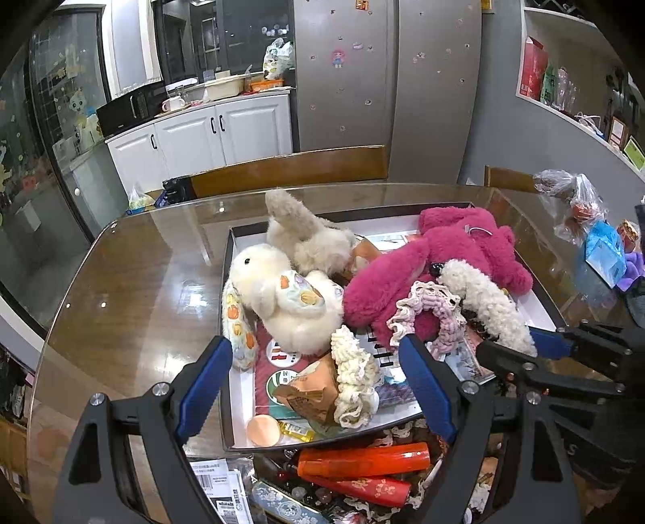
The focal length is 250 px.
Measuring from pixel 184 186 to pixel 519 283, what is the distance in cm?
53.6

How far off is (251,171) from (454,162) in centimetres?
119.4

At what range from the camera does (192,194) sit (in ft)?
1.411

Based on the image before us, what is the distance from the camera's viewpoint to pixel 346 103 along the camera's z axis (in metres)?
0.911

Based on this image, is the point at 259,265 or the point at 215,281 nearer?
the point at 259,265

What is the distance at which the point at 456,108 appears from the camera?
0.898 metres

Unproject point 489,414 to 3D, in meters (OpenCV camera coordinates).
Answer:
(0.055, 0.046, 0.054)

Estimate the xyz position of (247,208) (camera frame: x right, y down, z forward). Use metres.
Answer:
(-0.103, -0.092, 0.354)

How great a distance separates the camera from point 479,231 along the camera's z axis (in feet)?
0.629

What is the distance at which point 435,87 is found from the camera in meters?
0.826

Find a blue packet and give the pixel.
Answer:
(601,250)

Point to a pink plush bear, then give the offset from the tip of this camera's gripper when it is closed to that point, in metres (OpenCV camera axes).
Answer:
[456,253], offset (0.116, -0.049, 0.052)

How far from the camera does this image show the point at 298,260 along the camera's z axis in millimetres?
205

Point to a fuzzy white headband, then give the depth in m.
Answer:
(488, 298), 0.137 m

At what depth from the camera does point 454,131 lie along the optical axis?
993 mm

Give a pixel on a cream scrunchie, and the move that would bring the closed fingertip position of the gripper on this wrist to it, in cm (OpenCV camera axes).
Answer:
(355, 375), offset (2.3, 2.7, 0.5)

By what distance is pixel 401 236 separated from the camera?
28.2cm

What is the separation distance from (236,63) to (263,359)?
6.227ft

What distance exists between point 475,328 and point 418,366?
117 mm

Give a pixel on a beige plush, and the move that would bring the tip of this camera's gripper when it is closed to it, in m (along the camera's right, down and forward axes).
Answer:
(306,238), offset (-0.008, -0.061, 0.072)

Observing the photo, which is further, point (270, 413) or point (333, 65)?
point (333, 65)

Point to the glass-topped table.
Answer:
[133, 290]

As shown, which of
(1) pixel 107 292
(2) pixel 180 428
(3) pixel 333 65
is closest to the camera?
(2) pixel 180 428
